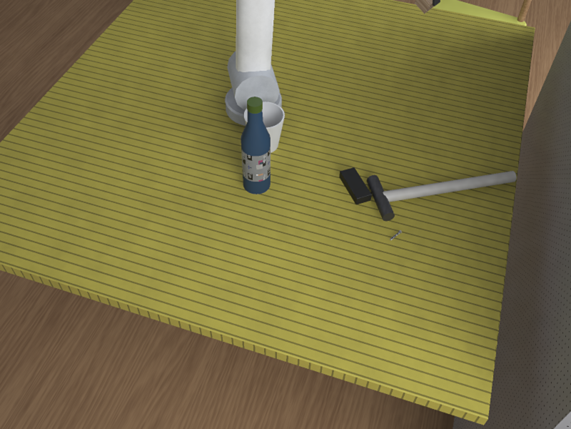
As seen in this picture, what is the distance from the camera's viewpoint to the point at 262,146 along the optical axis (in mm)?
1199

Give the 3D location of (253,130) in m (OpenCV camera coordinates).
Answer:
(-0.064, -0.165, 1.179)

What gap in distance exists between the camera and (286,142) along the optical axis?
1409 millimetres

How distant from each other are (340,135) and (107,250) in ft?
1.956

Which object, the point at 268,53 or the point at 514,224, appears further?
the point at 514,224

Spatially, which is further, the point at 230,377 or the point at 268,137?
the point at 230,377

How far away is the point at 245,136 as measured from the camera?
47.07 inches

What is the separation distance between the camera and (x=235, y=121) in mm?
1442

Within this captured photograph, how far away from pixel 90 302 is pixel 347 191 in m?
1.178

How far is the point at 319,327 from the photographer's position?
109.8cm

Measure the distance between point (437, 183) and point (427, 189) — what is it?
0.031 metres

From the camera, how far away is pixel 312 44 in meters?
1.662

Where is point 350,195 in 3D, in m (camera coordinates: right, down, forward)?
(0.142, -0.041, 1.302)

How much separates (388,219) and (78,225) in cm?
64.3

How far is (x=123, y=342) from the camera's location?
198.9cm

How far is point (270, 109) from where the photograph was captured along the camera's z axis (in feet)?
4.499

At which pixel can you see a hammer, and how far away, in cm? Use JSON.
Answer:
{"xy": [430, 189], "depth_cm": 129.1}

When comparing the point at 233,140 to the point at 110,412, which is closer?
the point at 233,140
